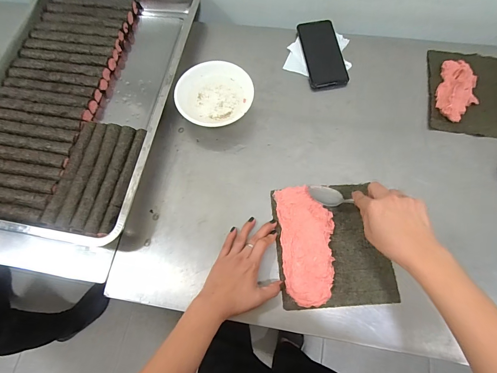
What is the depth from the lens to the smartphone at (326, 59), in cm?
60.5
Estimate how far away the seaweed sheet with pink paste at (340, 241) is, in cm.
46.4
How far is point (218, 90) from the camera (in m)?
0.532
